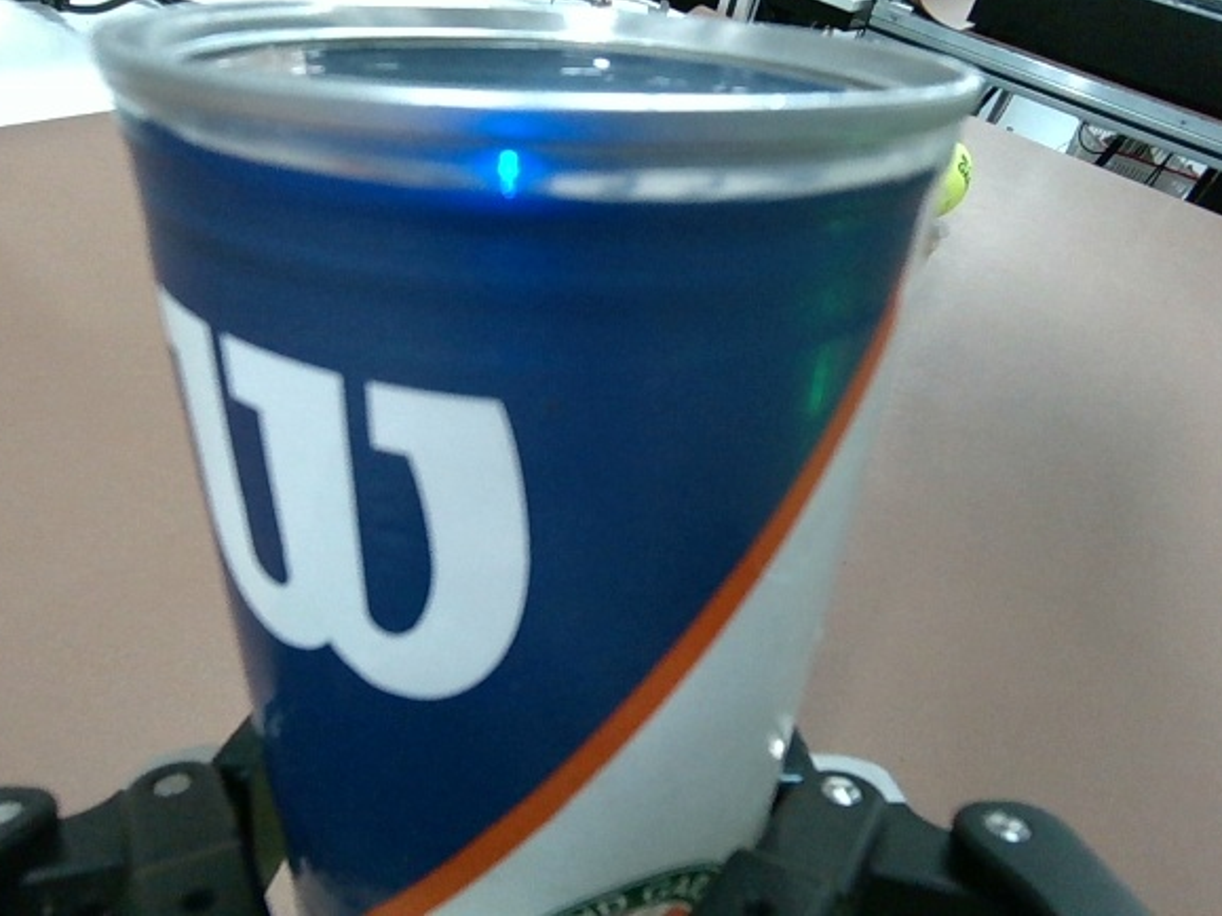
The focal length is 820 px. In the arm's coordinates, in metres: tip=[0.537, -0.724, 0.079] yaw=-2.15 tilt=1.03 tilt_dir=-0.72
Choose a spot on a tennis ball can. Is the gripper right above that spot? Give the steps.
Tennis ball can: at (530, 283)
Spot straight below the gripper: (478, 894)
Error right in the image ≈ -0.019 m, ignoring height (the point only appears right of the landing spot because of the viewpoint)
Error up in the image ≈ -0.033 m, ignoring height (the point only appears above the landing spot because of the viewpoint)
Image right, in the arm's axes = (cos(yaw), sin(yaw)) = (cos(-2.15), sin(-2.15)) = (-0.547, -0.837)
Image up, in the arm's axes = (-sin(yaw), cos(yaw)) = (0.837, -0.547)
Move = error right × image right + error up × image up = -0.019 × (-0.547, -0.837) + (-0.033) × (0.837, -0.547) = (-0.017, 0.034) m
Goal = tip + move = (0.537, -0.724) + (-0.017, 0.034) = (0.520, -0.690) m
Distance to move = √((-0.017)² + 0.034²) = 0.038 m
Lined up (within 0.02 m)? 0.038 ≥ 0.02, so no
